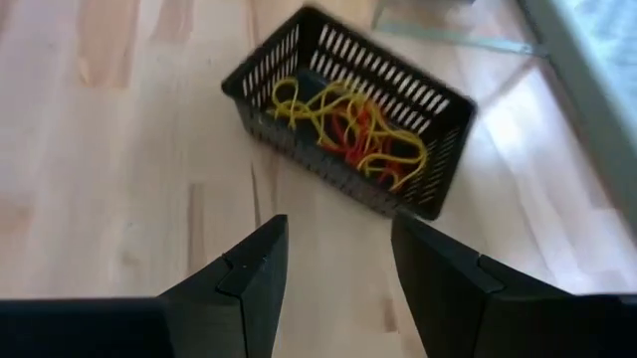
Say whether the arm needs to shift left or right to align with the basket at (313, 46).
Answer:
Left.
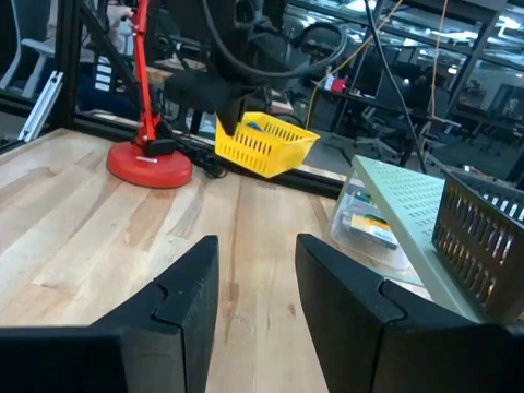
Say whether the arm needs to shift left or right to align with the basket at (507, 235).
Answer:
Right.
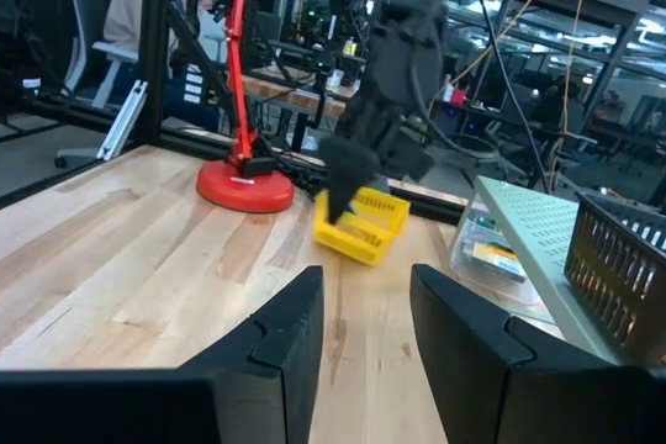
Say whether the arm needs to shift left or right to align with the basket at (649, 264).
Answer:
Right.
